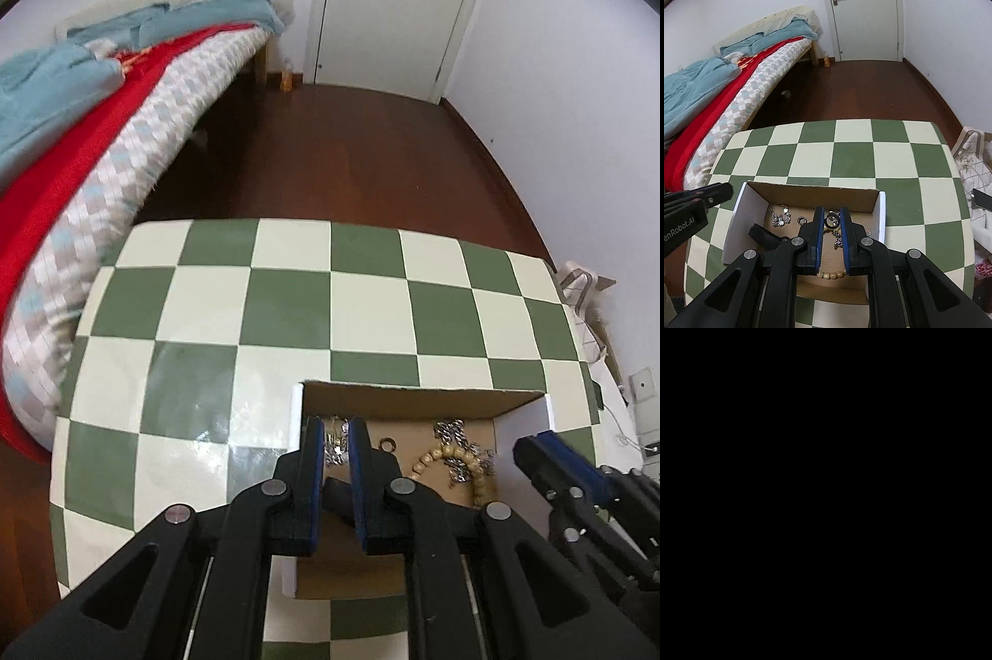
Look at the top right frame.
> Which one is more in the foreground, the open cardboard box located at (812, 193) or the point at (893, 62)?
The open cardboard box located at (812, 193) is closer to the camera.
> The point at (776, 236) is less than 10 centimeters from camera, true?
no
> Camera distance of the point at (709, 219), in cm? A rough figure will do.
It's roughly 24 centimeters from the lens.
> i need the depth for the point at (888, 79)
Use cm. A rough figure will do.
Somewhere near 131 centimeters.
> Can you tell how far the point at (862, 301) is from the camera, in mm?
It's roughly 100 millimeters from the lens.
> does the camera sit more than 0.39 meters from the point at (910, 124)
no
